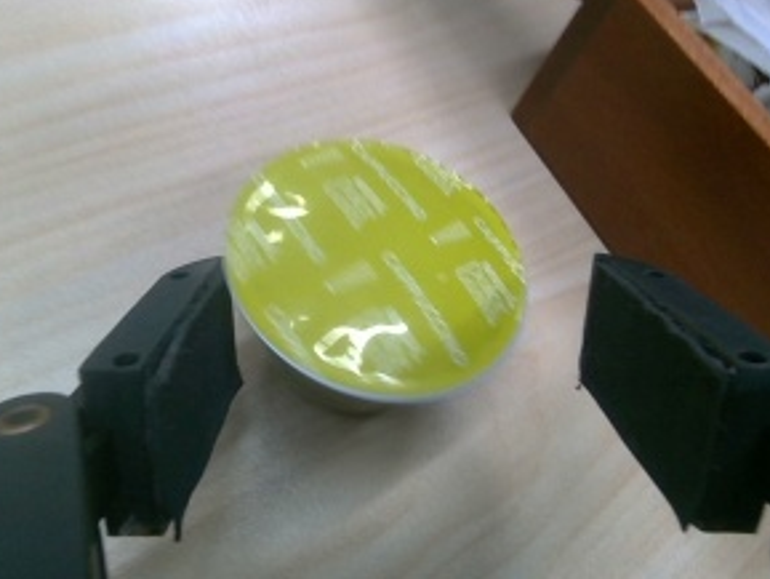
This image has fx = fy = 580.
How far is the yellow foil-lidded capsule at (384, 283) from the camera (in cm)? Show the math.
Actual size ≈ 4.6 cm
Endpoints: (287, 152), (460, 386)
Size in pixels = sqrt((460 - 287)^2 + (386 - 152)^2) = 291 px
Depth = focal length * actual size / size in pixels = 580 * 4.6 / 291 = 9.2 cm
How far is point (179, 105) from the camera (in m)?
0.148
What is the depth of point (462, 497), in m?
0.121
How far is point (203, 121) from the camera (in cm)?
14.7
